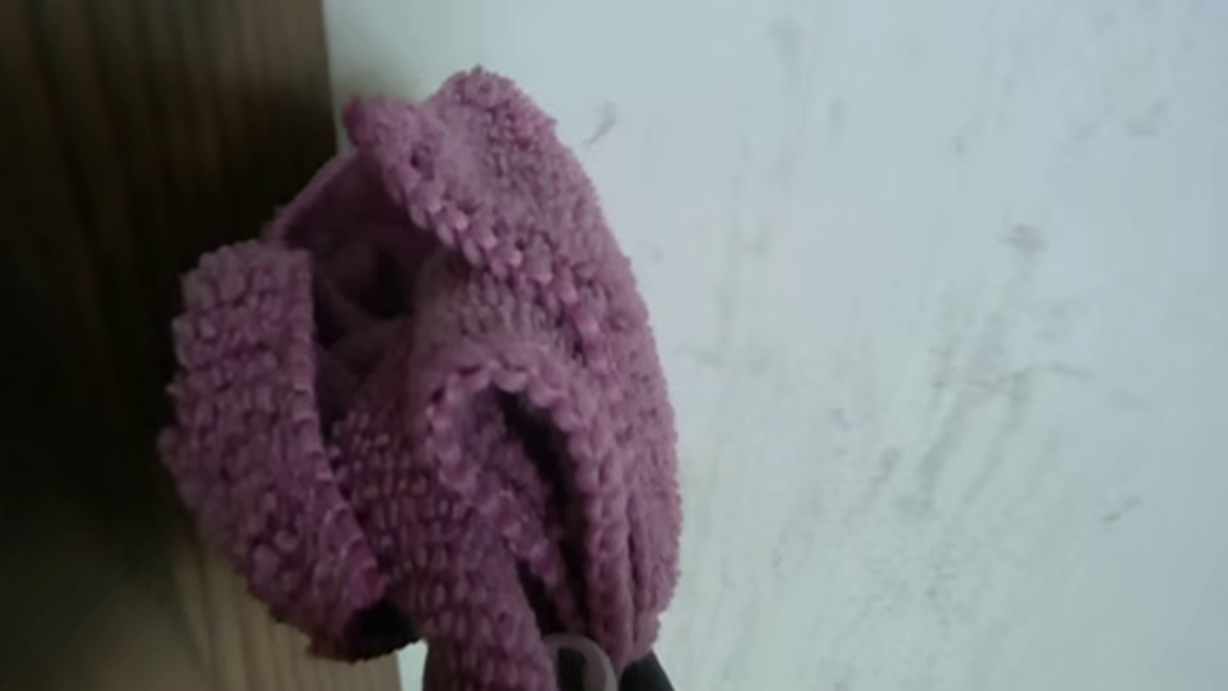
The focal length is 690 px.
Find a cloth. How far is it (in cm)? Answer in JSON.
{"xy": [417, 443], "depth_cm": 7.4}
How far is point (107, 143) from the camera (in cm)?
10.1
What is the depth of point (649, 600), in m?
0.087
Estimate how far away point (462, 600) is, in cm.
7.2
